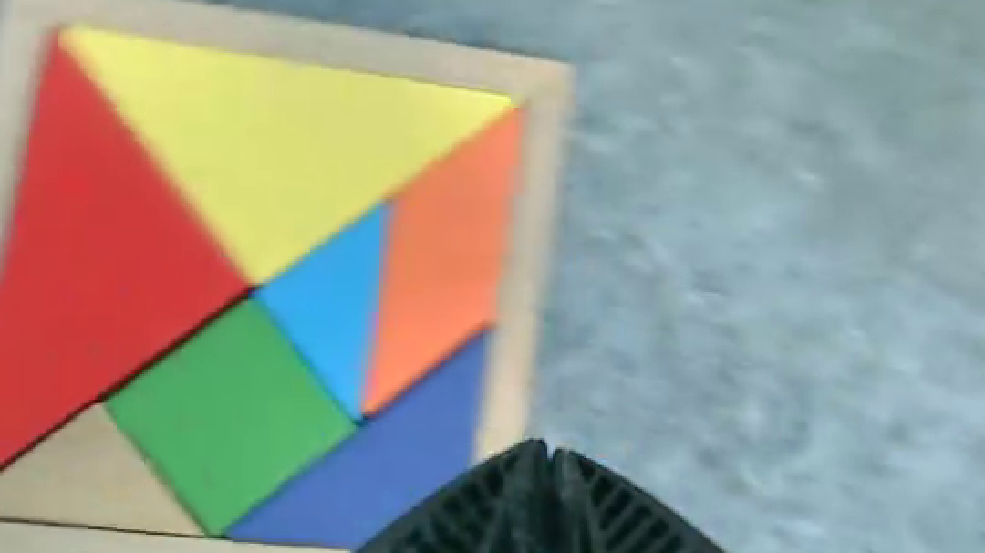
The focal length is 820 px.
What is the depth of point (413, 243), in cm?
17.6
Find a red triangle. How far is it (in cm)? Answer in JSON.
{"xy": [112, 274], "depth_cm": 16.6}
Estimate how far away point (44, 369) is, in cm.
16.3
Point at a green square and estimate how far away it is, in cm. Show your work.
Pixel: (228, 417)
Endpoints: (156, 472), (300, 360)
Apparent size = sqrt((300 - 156)^2 + (472 - 360)^2) = 182 px
Real size: about 3.5 cm
Depth = focal length * real size / apparent size = 820 * 3.5 / 182 = 15.8 cm
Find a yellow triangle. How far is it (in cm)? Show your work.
Pixel: (281, 148)
Endpoints: (253, 279), (287, 63)
Apparent size = sqrt((287 - 253)^2 + (279 - 63)^2) = 219 px
Real size: about 4.7 cm
Depth = focal length * real size / apparent size = 820 * 4.7 / 219 = 17.6 cm
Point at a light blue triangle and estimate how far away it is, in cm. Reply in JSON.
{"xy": [321, 302], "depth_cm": 17.1}
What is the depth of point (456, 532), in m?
0.102
